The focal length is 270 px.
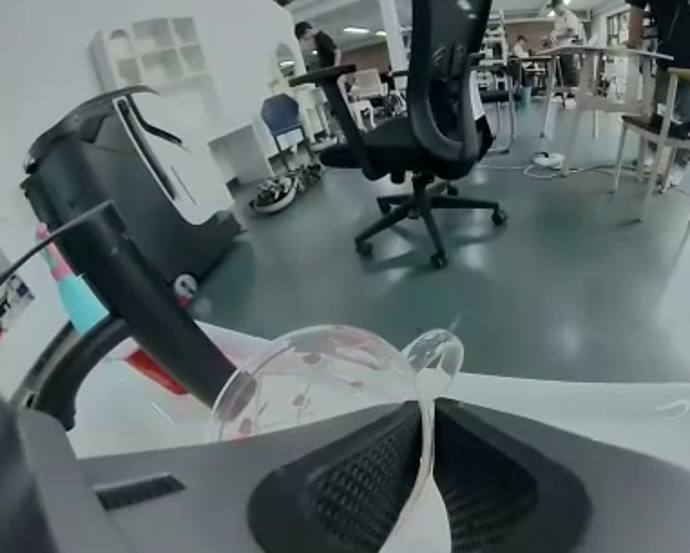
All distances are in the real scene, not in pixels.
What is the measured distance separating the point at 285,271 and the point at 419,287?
0.682m

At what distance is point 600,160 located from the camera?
3.927 feet

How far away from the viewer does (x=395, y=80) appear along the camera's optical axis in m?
4.696

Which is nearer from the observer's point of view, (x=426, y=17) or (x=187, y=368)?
(x=187, y=368)

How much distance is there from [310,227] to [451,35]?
1.209 metres

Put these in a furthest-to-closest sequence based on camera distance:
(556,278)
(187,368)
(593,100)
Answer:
1. (593,100)
2. (556,278)
3. (187,368)

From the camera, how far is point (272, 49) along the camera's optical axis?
3154 mm

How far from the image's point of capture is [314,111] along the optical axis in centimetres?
395.0

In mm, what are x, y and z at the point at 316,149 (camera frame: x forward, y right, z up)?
(3387, -427, 1599)

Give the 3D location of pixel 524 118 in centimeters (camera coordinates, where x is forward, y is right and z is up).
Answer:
(240.7, 197.4, 188.3)

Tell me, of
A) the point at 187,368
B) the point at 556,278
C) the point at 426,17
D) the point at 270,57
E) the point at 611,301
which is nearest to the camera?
the point at 187,368

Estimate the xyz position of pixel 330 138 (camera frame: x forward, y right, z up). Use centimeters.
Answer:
(345.3, -26.2, 180.0)

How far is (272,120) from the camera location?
9.710ft

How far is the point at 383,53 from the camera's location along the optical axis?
609.4 cm

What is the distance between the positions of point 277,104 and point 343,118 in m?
2.749

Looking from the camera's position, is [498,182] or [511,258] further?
[498,182]

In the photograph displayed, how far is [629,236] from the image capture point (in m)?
0.705

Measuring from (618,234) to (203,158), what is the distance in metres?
2.754

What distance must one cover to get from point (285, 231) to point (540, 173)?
1628mm

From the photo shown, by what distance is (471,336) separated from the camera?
72.6cm

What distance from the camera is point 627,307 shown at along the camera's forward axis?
538 mm

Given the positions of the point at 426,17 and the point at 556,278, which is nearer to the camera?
the point at 426,17

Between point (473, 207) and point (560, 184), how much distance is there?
0.673 m
